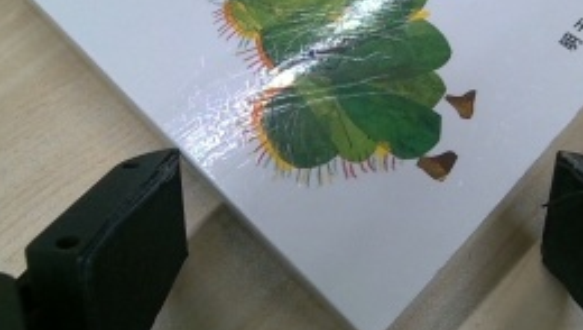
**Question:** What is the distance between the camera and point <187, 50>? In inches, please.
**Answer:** 3.9

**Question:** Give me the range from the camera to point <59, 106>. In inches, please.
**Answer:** 4.9

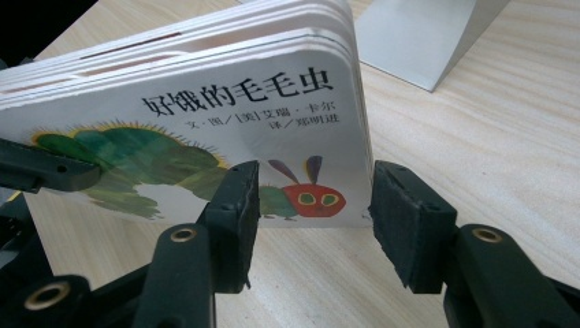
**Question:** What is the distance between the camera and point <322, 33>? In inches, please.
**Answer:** 2.5

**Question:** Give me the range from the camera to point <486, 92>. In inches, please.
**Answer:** 7.0

